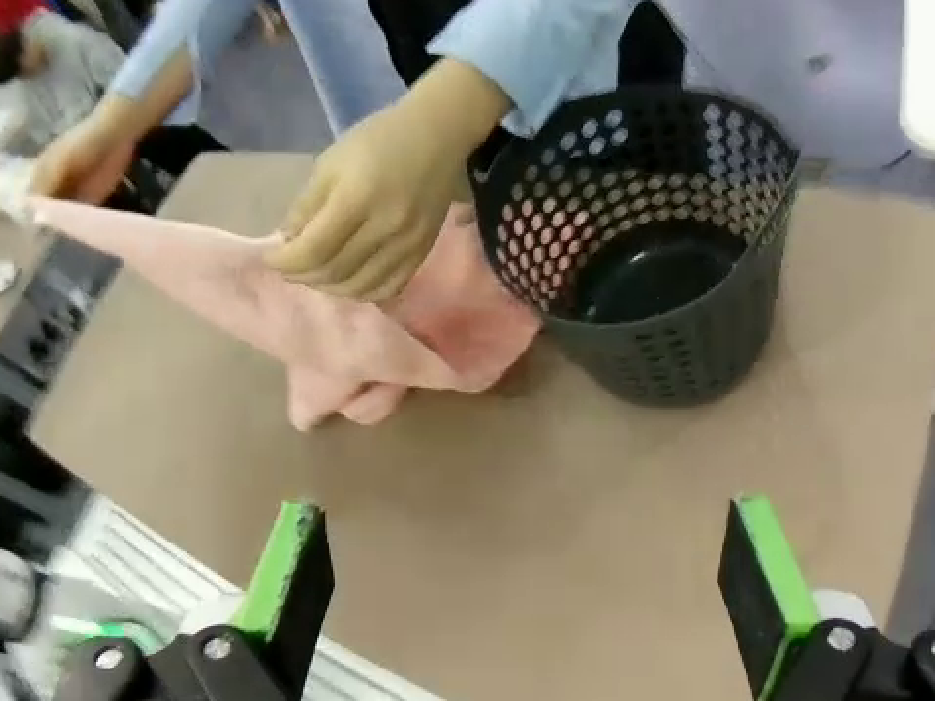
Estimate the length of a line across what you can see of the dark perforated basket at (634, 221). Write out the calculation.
Physical size ~ 23.6 cm
Edges: (480, 211), (778, 266)
Size in the image = sqrt((778 - 480)**2 + (266 - 211)**2) = 303 px
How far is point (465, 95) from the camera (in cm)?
46.9
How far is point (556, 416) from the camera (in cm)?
67.8
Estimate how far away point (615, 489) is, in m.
0.620
